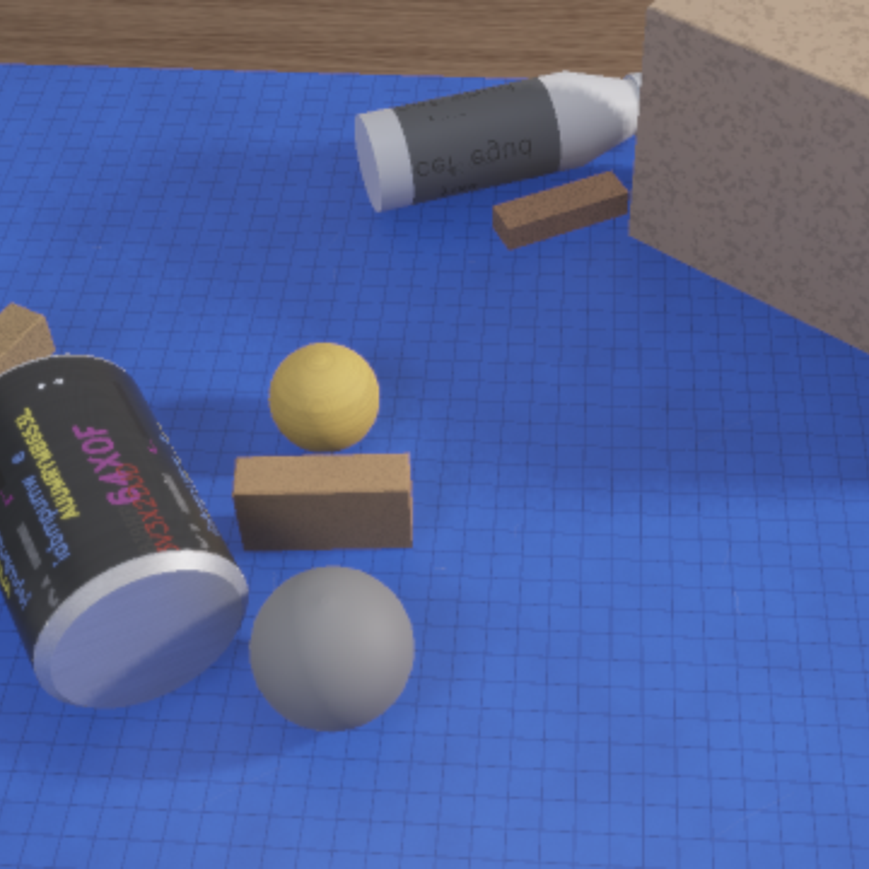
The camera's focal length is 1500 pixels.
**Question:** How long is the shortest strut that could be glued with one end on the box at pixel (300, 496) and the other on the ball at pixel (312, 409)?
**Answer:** Roughly 0.019 m

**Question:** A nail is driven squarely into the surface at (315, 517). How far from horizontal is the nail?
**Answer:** Roughly 0°

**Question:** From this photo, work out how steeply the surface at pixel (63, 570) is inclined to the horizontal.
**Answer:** Roughly 27°

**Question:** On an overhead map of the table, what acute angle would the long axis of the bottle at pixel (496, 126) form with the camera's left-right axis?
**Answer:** Roughly 17°

